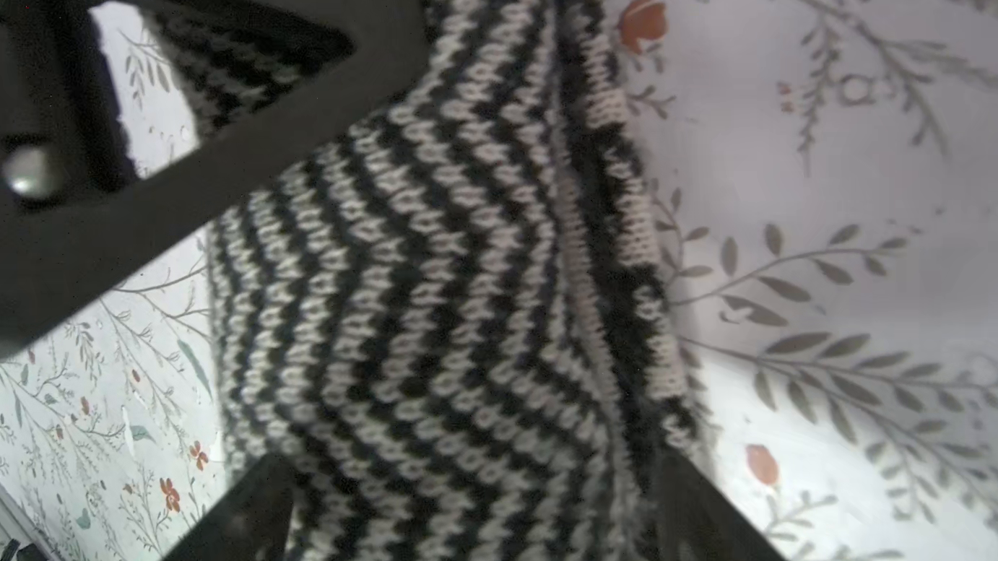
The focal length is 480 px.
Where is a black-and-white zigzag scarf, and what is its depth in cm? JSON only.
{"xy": [443, 336], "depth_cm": 9.4}
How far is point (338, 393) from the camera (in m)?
0.093
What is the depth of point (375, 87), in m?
0.085
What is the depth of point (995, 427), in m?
0.095
